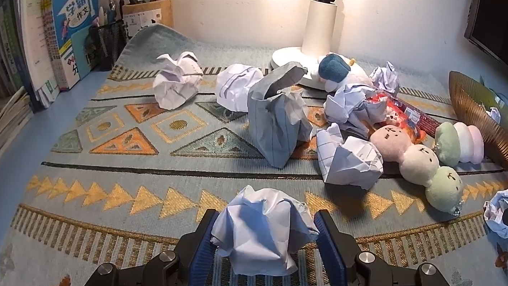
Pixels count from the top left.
Query: Looking at the picture, what's the actual width of the crumpled white paper ball @ (260, 237)?
Result: 3.9 cm
Query: Estimate the distance from the camera to the crumpled white paper ball @ (260, 237).
Result: 9.0 cm.
